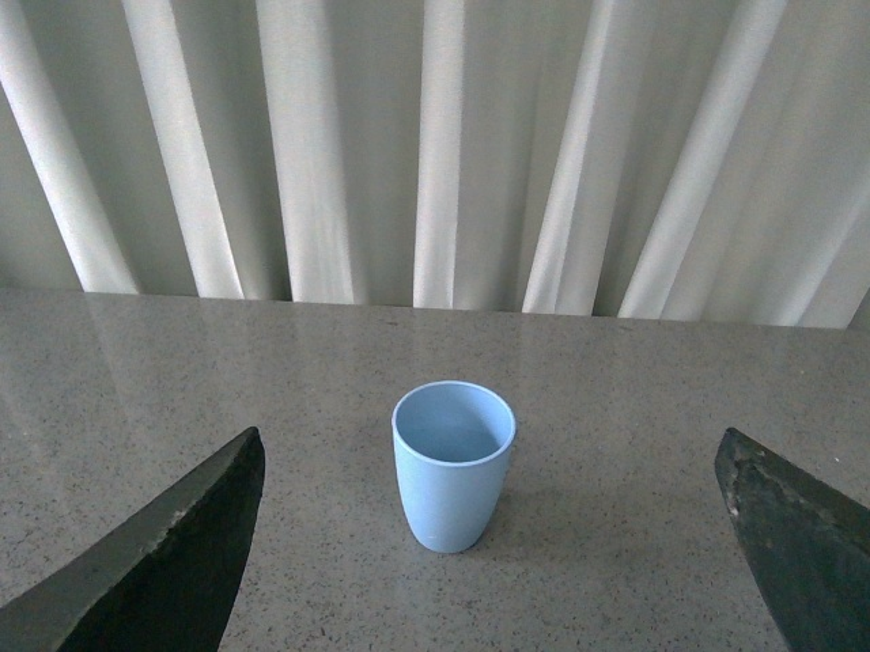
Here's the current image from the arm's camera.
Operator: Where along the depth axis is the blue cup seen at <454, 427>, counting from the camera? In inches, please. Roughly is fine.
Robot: approx. 15 in
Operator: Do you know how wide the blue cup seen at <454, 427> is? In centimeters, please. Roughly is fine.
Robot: approx. 7 cm
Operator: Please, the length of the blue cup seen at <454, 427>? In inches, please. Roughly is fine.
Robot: approx. 5 in
